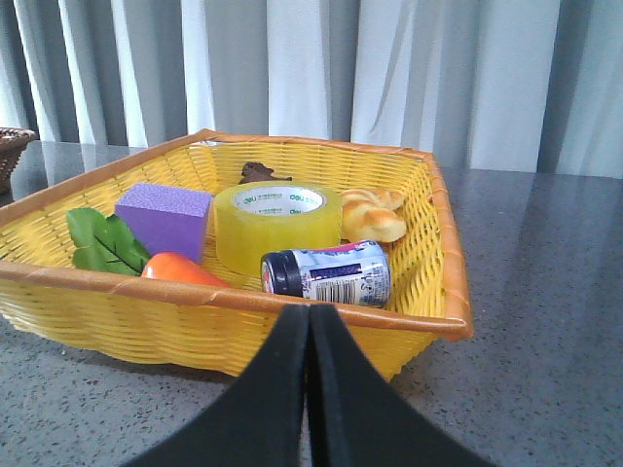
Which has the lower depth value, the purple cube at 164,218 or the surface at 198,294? The surface at 198,294
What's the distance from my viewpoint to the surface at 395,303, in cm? ~32.7 cm
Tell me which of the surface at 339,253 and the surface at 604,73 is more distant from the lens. The surface at 604,73
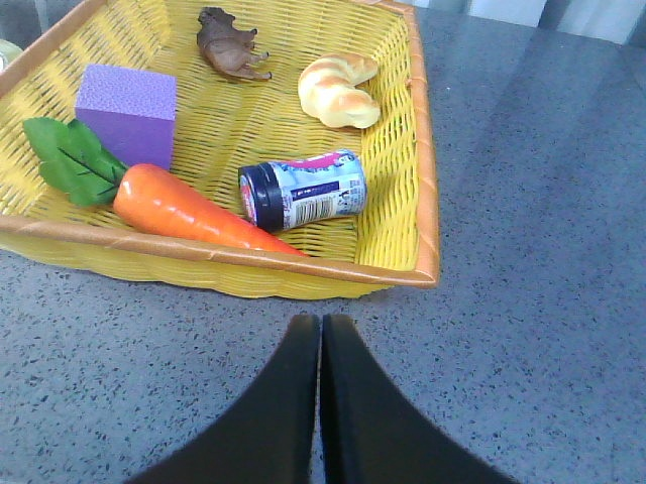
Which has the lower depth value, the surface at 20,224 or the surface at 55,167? The surface at 20,224
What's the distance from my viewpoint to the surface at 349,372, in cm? ~8.6 cm
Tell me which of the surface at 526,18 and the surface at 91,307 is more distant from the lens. The surface at 526,18
